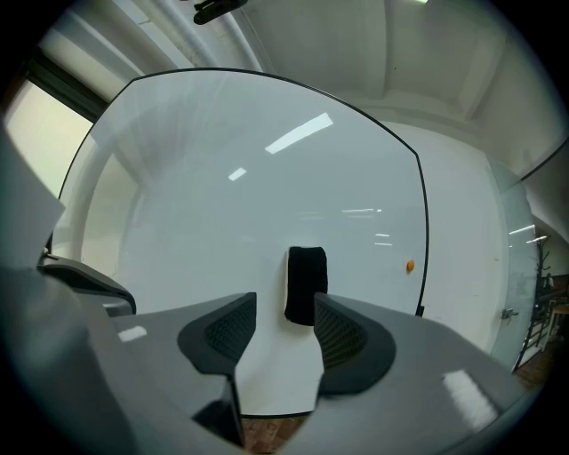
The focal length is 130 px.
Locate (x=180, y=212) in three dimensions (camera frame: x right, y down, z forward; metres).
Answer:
(-0.167, -0.020, 0.181)

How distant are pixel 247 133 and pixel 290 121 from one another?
0.110m

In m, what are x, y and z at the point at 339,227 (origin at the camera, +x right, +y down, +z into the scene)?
(0.102, 0.005, 0.245)

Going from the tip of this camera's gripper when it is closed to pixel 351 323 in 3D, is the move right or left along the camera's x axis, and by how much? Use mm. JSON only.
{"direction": "right", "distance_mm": 43}

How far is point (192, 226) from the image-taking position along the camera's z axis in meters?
0.183

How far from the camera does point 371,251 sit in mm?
256

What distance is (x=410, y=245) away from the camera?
300mm

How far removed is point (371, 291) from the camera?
24.2cm

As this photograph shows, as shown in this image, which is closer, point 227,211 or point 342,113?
point 227,211

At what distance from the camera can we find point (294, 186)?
237 mm

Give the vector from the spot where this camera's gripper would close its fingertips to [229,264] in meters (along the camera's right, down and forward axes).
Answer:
(-0.076, 0.006, 0.082)

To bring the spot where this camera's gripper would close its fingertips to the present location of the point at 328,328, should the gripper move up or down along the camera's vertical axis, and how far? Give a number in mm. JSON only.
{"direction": "down", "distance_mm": 20}

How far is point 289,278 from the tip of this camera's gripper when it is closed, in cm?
7.8

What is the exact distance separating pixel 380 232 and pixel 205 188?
14.31 inches

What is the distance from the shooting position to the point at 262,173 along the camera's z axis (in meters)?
0.226

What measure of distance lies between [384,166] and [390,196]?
98 millimetres

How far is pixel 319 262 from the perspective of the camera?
7.29 inches

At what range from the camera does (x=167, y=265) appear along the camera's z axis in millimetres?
163

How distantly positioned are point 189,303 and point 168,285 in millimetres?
44

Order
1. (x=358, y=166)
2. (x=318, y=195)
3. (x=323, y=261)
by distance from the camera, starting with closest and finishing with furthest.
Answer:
(x=323, y=261) < (x=318, y=195) < (x=358, y=166)

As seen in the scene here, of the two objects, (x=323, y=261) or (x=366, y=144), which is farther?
(x=366, y=144)

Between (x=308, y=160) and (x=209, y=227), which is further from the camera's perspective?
(x=308, y=160)

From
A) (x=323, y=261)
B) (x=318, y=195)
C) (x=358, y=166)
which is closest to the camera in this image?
(x=323, y=261)

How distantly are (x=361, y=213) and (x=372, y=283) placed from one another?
0.154 meters

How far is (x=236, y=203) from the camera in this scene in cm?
20.6

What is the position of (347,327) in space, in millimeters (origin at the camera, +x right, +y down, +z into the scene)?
(35, 58, 61)

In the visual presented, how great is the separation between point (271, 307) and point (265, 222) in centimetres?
13.5
